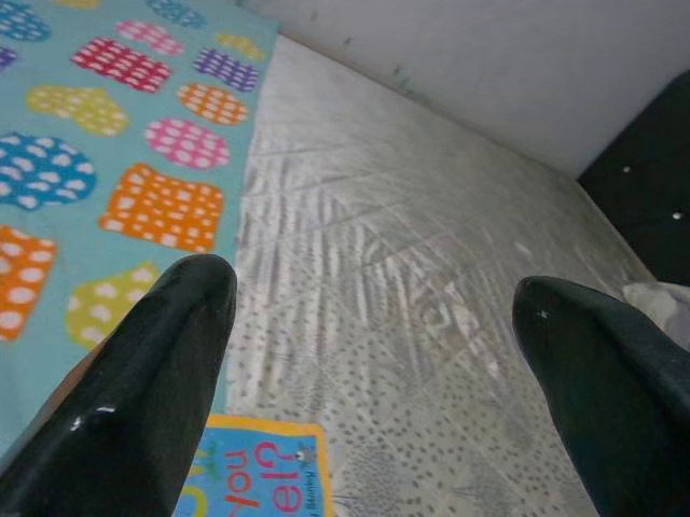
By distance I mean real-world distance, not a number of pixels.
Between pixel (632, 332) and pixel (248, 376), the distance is 0.423 metres.
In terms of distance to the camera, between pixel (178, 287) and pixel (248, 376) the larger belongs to pixel (248, 376).
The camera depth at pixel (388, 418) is 0.494 metres.
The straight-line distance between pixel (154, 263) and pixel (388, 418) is 0.316 metres.
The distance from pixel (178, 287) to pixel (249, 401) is 0.383 metres.
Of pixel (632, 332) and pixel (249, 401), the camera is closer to pixel (632, 332).
